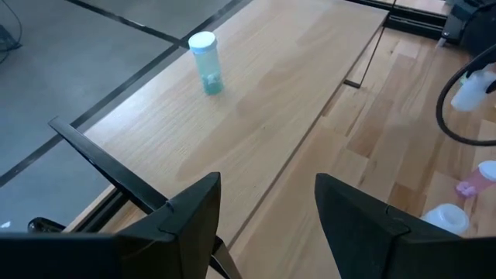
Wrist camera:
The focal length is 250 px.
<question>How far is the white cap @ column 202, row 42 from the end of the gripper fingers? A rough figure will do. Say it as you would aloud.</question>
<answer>eighteen centimetres</answer>
